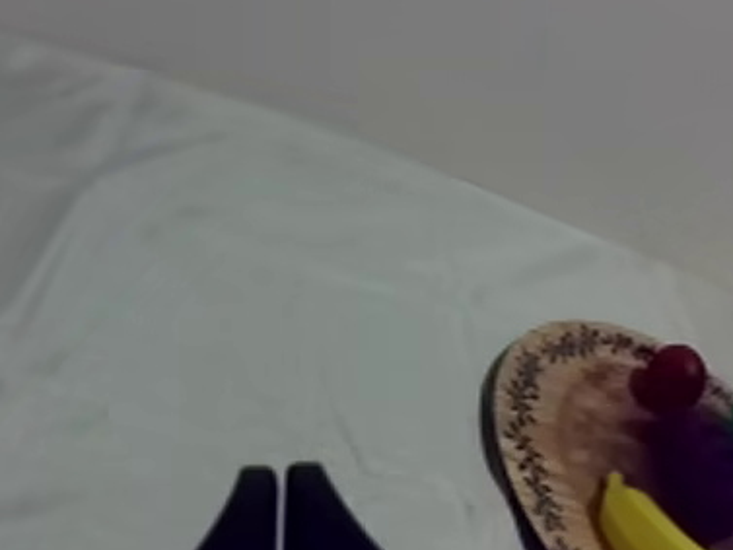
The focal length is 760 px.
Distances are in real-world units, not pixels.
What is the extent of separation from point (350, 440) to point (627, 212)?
17.55 inches

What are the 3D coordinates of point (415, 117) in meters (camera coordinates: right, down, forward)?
(0.046, -0.143, 0.674)

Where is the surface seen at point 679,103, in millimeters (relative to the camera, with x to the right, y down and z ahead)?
(301, -164, 662)

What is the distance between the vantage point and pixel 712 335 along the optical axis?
2.240 ft

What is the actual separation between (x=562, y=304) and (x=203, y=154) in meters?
0.311

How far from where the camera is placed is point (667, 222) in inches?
28.62

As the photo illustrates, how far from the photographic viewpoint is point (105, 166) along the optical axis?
51.3 centimetres

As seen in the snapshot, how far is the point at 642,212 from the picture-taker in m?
0.721

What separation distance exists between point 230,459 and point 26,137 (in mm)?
305

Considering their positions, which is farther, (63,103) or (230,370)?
(63,103)

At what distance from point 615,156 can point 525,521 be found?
41.5 centimetres

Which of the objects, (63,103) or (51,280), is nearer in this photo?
(51,280)

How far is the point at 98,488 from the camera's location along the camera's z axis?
12.29 inches

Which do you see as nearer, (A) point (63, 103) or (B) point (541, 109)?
(A) point (63, 103)

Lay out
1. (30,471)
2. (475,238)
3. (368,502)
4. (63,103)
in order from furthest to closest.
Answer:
(475,238), (63,103), (368,502), (30,471)

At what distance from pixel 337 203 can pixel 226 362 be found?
0.212 meters

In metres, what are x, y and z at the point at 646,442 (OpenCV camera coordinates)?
(0.198, 0.113, 0.491)

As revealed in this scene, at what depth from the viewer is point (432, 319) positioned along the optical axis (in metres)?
0.515

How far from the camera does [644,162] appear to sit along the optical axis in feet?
2.275

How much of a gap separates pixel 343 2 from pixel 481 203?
0.216 m

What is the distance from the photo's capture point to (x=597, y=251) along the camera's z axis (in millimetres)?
704

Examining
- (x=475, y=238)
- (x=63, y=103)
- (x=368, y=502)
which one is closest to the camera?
(x=368, y=502)

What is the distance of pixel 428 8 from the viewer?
0.622 metres
